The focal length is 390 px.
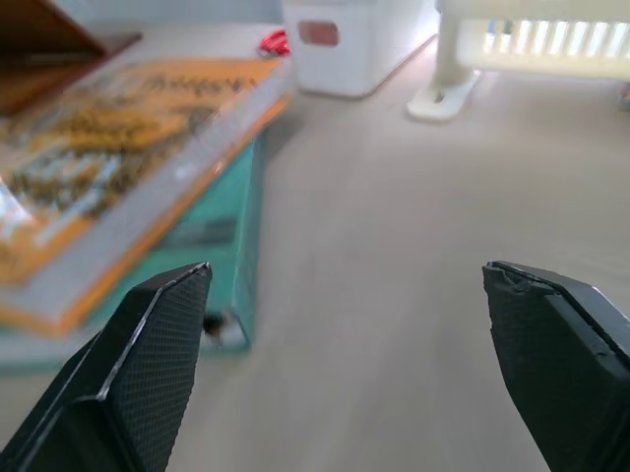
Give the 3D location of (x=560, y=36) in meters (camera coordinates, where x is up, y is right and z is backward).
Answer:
(0.151, 0.190, -0.291)

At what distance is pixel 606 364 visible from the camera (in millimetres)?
59

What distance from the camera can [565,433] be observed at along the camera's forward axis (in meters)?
0.067

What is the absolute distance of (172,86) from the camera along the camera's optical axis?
28.4 centimetres

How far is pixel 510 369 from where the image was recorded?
8.5 centimetres

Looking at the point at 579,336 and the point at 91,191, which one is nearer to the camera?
the point at 579,336

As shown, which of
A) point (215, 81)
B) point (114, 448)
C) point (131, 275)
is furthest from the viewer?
point (215, 81)

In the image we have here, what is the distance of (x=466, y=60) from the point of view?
312 millimetres

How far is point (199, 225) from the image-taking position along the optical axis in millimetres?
199

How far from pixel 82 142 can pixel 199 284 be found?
0.629 ft

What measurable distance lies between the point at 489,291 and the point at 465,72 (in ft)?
0.916

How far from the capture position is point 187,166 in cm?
21.2

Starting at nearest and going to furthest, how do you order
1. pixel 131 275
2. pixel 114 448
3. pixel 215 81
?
pixel 114 448 → pixel 131 275 → pixel 215 81

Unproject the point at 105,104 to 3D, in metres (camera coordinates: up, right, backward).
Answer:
(0.095, -0.148, -0.279)

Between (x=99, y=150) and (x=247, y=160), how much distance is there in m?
0.084

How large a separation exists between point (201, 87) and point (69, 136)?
9.2 cm

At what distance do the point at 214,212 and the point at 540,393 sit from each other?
0.168m

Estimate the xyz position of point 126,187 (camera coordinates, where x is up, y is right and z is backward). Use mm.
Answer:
(24, -89, -188)

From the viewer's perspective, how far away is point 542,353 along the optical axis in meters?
0.073

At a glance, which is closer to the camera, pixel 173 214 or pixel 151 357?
pixel 151 357

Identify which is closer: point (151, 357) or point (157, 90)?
point (151, 357)

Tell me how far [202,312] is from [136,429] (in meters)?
0.038

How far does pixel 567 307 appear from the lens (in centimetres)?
7.0
